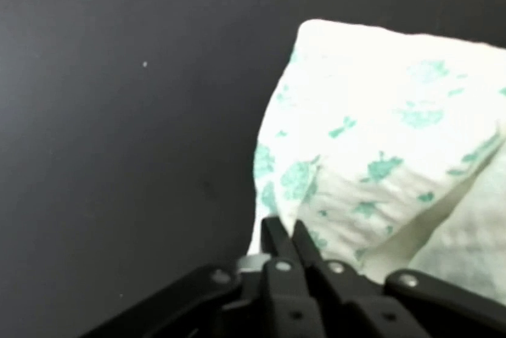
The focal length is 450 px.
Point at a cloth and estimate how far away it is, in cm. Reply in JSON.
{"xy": [390, 117], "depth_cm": 15.3}
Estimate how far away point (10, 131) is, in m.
0.172
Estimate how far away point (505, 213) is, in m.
0.147
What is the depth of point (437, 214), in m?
0.163
